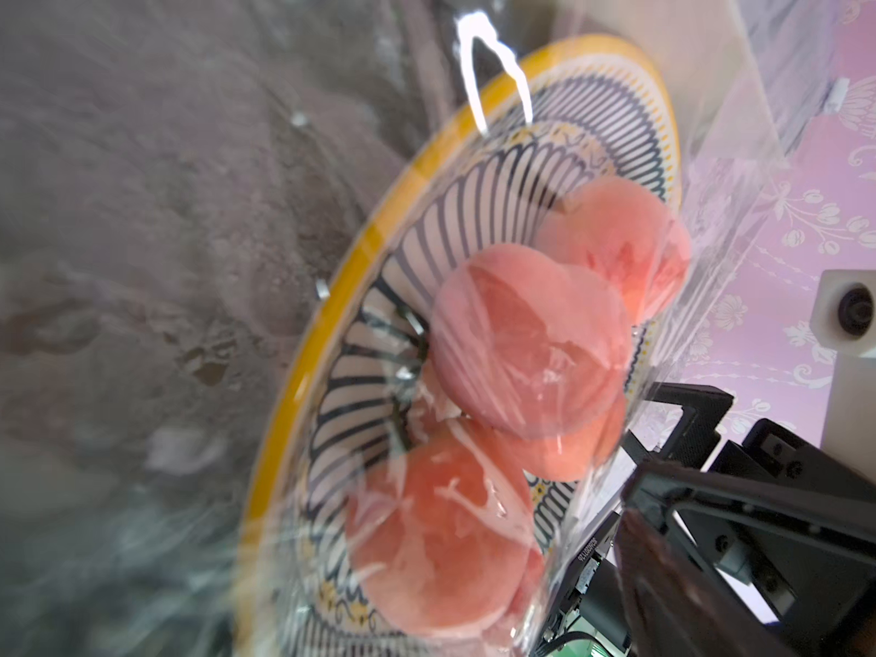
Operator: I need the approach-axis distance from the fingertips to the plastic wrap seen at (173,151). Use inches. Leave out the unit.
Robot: 0.2
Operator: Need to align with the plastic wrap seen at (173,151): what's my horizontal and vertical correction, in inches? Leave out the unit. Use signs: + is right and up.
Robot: (-1.9, 3.3)
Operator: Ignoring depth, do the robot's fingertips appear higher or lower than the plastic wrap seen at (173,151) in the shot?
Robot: lower
